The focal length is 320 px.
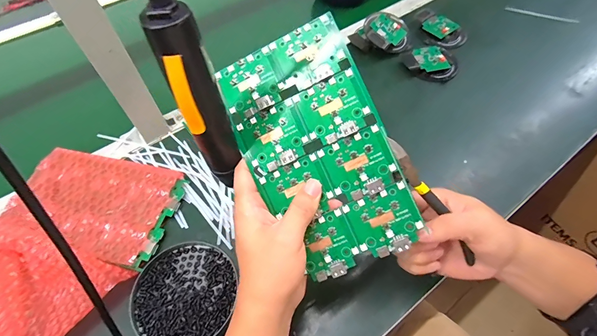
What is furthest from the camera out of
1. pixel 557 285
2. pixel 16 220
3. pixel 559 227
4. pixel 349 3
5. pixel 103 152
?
pixel 559 227

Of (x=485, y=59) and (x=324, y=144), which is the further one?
(x=485, y=59)

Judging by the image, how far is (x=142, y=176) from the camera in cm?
42.9

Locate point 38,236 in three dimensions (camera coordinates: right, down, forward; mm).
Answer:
(-292, 77, 360)

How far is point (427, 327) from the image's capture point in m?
0.481

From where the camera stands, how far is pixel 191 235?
39.7 cm

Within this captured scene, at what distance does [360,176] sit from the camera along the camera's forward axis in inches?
11.00

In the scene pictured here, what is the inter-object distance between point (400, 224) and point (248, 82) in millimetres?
188

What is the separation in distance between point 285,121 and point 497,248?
0.222 m

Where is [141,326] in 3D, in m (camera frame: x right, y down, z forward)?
(-0.163, 0.165, 0.330)

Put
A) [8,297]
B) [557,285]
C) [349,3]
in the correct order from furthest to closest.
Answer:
[349,3] > [8,297] > [557,285]

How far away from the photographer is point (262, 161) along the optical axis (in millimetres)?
294

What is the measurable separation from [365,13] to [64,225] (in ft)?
2.278

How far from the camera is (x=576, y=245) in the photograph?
79.7cm

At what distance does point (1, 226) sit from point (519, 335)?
90.8cm

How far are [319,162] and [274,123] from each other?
0.055 metres

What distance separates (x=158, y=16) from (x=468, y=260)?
330mm

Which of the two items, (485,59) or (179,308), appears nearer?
(179,308)

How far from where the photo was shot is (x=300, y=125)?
288 millimetres

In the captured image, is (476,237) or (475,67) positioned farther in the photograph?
(475,67)

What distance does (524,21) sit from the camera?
0.752m

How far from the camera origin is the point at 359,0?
27.02 inches

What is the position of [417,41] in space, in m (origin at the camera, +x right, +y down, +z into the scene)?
(0.224, -0.239, 0.602)
